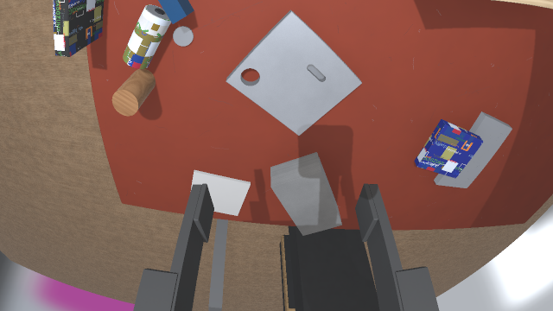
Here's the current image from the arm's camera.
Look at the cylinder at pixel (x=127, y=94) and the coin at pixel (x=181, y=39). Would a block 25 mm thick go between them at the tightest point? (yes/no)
Yes.

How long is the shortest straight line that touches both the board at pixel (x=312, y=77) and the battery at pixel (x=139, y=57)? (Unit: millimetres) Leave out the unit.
68

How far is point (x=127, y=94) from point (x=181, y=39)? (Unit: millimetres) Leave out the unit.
66

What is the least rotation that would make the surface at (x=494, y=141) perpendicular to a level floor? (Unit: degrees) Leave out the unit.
90

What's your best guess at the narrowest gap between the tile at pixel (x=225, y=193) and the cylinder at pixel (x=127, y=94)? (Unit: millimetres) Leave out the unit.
111

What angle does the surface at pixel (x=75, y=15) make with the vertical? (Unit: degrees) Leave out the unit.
0

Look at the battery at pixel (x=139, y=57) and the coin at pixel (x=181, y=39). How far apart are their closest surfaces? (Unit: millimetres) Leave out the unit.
8

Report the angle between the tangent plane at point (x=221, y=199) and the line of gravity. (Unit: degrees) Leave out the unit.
90

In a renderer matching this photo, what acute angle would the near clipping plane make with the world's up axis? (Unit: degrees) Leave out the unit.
48

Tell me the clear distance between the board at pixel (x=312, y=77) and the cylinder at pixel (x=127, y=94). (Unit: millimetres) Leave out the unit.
71

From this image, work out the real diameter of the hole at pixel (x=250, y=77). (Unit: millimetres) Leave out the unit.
17

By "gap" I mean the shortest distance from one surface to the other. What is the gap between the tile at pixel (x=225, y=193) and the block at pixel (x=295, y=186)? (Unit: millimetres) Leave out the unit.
32

